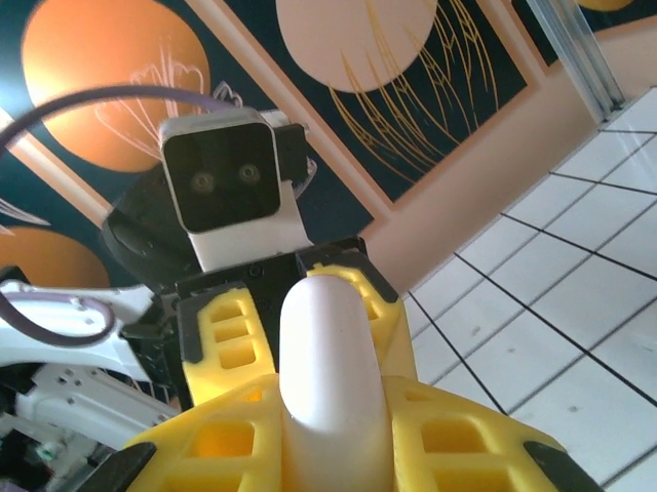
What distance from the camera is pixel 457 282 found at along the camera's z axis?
0.617m

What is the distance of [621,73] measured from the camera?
662mm

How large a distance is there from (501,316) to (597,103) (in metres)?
0.476

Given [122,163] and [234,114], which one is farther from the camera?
[122,163]

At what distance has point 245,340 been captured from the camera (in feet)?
0.416

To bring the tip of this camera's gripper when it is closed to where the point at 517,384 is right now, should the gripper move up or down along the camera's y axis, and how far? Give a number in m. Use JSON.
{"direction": "down", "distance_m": 0.106}

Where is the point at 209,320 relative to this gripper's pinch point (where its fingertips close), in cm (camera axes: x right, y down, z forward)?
(-4.2, -1.1, 4.4)

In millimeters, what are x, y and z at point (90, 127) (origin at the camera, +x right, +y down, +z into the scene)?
(-365, -189, 618)

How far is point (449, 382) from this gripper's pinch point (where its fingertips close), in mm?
436

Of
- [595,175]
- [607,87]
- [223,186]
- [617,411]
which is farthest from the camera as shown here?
[607,87]

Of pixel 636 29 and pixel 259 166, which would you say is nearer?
pixel 259 166

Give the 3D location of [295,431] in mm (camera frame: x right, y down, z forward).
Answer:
(-6, 32, 72)

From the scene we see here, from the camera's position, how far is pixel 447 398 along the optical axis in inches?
3.05

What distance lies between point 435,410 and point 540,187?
67.0 centimetres

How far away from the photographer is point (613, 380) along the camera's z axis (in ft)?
1.169

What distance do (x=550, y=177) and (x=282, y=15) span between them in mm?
491

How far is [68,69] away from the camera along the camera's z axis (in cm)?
58.7

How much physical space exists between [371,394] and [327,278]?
0.032 m

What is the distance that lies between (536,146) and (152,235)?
70.5cm

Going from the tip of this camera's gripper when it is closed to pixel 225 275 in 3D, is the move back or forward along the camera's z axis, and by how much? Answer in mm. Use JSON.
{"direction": "forward", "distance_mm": 79}

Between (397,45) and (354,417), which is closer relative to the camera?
(354,417)

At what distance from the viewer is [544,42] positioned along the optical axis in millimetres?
679

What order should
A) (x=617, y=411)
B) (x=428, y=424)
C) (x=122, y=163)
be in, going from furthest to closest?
1. (x=122, y=163)
2. (x=617, y=411)
3. (x=428, y=424)

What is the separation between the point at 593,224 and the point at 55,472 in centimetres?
72.4

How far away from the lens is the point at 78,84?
0.595 m

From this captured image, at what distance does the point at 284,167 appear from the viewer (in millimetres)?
175

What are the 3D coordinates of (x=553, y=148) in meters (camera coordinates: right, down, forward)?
(0.411, -0.186, 0.732)
